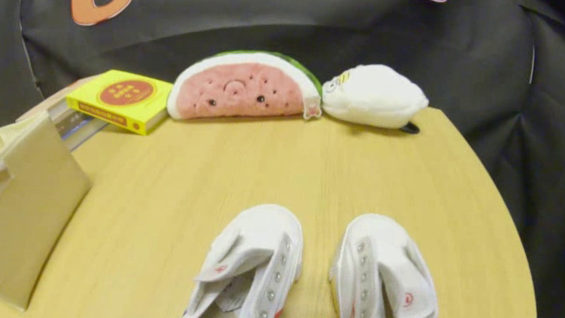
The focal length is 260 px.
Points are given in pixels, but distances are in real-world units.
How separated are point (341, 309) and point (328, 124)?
39.1 centimetres

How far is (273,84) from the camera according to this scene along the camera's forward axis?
1.494 ft

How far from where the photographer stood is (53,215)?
0.854 ft

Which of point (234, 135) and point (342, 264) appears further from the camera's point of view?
point (234, 135)

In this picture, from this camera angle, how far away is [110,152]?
0.444 m

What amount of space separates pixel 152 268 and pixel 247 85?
371 millimetres

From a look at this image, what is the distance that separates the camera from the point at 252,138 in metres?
0.452

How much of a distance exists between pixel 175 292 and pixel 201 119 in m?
0.414

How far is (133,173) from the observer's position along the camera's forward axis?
0.377 metres

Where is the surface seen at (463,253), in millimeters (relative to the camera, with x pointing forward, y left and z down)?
(239, -226, 113)

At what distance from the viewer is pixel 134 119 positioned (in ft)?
1.533

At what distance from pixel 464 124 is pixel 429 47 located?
0.325 meters

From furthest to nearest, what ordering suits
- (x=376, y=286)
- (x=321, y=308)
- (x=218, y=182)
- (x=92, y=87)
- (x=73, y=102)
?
(x=92, y=87)
(x=73, y=102)
(x=218, y=182)
(x=321, y=308)
(x=376, y=286)

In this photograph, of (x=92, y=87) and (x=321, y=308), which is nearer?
(x=321, y=308)

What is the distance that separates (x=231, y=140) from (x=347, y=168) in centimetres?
20.4

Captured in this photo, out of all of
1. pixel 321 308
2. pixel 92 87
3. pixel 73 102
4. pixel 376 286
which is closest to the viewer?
pixel 376 286

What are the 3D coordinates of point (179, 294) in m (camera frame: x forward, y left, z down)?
(0.201, 0.099, 0.145)

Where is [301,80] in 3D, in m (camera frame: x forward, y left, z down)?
(0.463, -0.036, -0.169)

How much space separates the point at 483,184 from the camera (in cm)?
35.8

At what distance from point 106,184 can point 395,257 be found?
420 millimetres

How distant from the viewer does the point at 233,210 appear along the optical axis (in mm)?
302

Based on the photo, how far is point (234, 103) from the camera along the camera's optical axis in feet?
1.538

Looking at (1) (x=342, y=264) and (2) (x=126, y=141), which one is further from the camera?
(2) (x=126, y=141)
